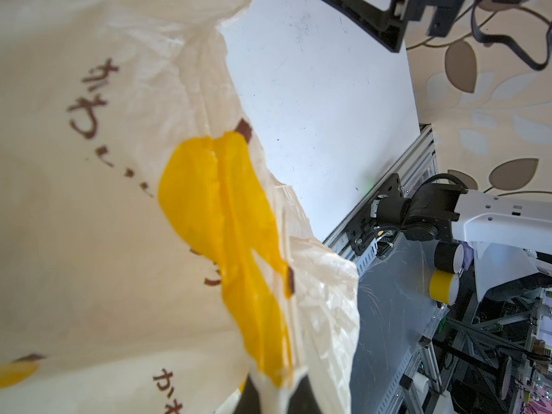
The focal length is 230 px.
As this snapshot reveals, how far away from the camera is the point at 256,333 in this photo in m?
0.087

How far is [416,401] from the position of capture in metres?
0.647

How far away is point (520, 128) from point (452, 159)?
14.3 cm

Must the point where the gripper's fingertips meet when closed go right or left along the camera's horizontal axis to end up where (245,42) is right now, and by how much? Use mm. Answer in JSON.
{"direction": "left", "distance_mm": 40}

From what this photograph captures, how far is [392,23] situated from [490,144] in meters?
0.603

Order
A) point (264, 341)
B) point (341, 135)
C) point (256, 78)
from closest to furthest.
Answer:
point (264, 341), point (256, 78), point (341, 135)

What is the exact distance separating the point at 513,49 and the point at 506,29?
3.9cm

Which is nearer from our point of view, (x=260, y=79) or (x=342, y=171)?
(x=260, y=79)

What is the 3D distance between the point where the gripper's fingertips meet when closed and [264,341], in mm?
17

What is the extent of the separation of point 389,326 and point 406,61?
1.913 ft

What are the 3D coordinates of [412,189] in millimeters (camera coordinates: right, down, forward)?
(343, -40, 573)

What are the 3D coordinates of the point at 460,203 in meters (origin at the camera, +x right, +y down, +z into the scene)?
(0.281, -0.005, 0.345)

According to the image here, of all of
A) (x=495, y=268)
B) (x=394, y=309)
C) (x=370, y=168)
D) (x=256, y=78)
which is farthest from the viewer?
(x=495, y=268)

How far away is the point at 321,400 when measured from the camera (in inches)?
5.43

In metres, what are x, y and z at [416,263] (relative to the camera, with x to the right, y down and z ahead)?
(0.382, 0.142, 0.619)

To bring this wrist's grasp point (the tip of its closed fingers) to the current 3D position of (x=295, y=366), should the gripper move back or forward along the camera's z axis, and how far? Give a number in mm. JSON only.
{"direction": "back", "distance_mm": 24}

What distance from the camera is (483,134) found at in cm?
54.6

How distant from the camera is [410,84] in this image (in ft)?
1.728

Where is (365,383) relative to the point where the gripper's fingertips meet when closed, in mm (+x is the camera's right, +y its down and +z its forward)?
(203, 322, 422)

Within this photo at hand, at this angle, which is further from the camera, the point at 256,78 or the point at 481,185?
the point at 481,185

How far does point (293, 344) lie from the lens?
0.260 feet

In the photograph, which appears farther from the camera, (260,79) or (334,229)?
(334,229)

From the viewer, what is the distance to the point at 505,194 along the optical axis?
57.5 cm

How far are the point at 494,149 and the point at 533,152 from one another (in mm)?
66

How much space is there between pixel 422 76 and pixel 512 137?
0.241 metres

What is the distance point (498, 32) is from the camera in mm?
445

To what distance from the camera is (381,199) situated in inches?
18.14
